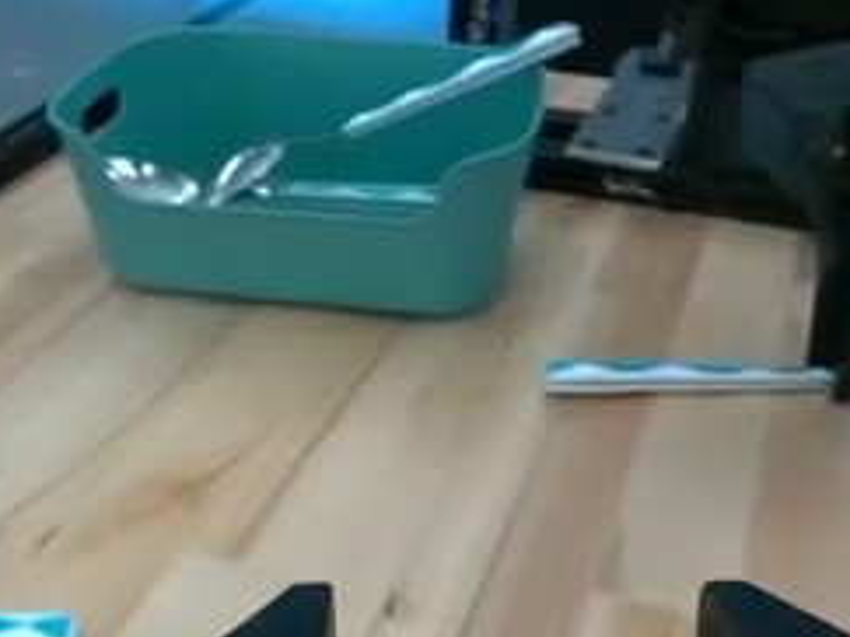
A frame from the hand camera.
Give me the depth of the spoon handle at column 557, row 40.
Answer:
20.2 in.
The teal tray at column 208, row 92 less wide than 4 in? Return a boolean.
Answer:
False
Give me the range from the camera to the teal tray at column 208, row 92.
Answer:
21.9 in.
